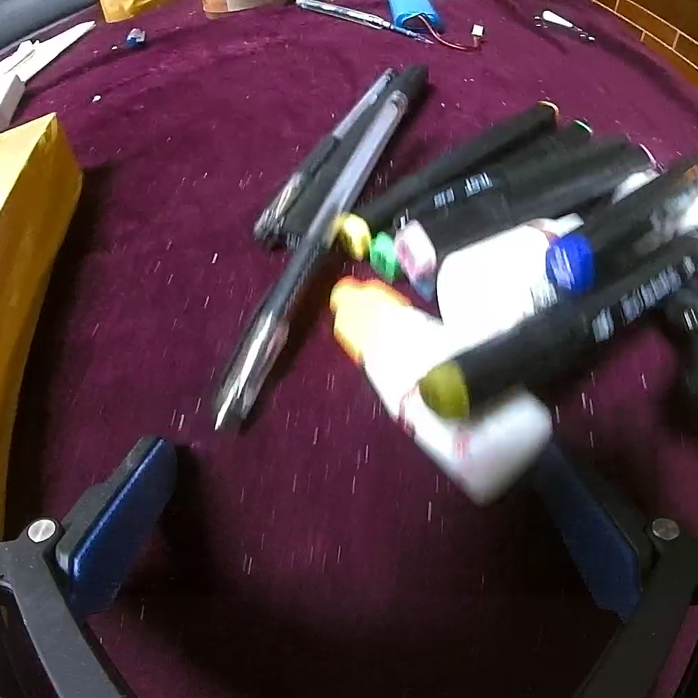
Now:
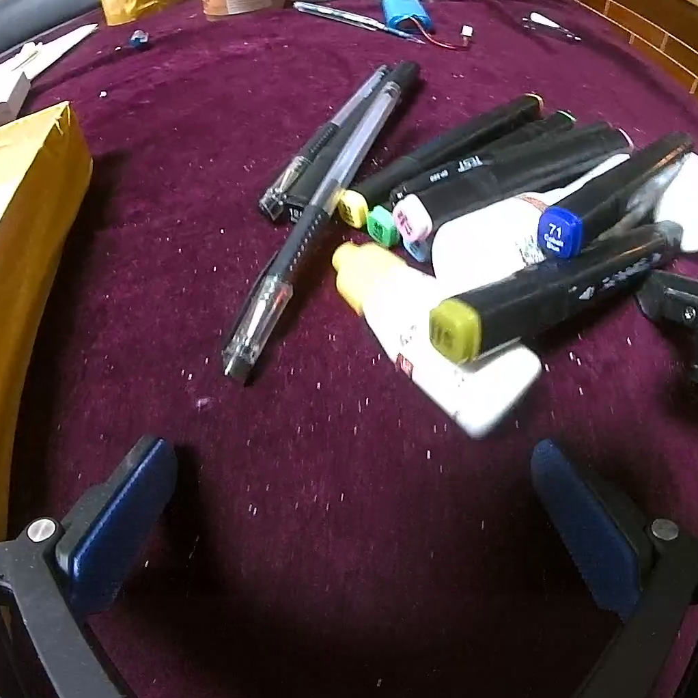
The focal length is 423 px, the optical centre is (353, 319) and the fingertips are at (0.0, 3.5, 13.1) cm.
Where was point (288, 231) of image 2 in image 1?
[284, 263]
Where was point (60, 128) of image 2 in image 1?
[45, 144]
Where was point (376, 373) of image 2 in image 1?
[376, 428]
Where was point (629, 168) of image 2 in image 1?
[648, 191]
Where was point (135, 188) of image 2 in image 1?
[126, 204]
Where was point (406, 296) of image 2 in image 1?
[409, 341]
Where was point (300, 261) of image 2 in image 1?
[297, 296]
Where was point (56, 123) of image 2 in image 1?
[41, 138]
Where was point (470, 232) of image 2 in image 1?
[477, 263]
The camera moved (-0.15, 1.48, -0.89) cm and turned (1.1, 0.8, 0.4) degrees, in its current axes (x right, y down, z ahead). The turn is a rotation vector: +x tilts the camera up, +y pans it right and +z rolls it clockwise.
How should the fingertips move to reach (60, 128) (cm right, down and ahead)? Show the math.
Match in image 1: (45, 144)
Lens distortion: too large to triangulate
Depth ≈ 14.4 cm
Right of the camera ≈ -13.4 cm
Down from the camera ≈ -8.7 cm
Offset = (right, down, depth) - fingertips = (-13.4, -8.7, 14.4) - (0.0, 3.5, 13.1) = (-13.4, -12.2, 1.3) cm
Would the fingertips close on that exact spot? no
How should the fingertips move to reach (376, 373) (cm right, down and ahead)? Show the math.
Match in image 1: (376, 428)
Lens distortion: small
Without the rotation = (376, 428) rotated by (-1.1, -0.8, -0.4) degrees = (371, 436)
Shift in y = 436 - 373 = 63 px
Pixels from centre = 436 - 319 = 117 px
Depth = (focal length · move down - pixels from centre · move ahead) / shift = (423 · 1.48 - 117 · (-0.89)) / 63 = (626.04 - (-104.13)) / 63 = 730.17 / 63 = 11.6 cm
Right of the camera = (x - centre x) · depth / focal length = (376 - 353) · 11.6 / 423 = 0.6 cm
Down from the camera = (y - centre y) · depth / focal length = (373 - 319) · 11.6 / 423 = 1.5 cm
Offset = (right, down, depth) - fingertips = (0.6, 1.5, 11.6) - (0.0, 3.5, 13.1) = (0.6, -2.0, -1.5) cm
Would the fingertips close on that exact spot? no
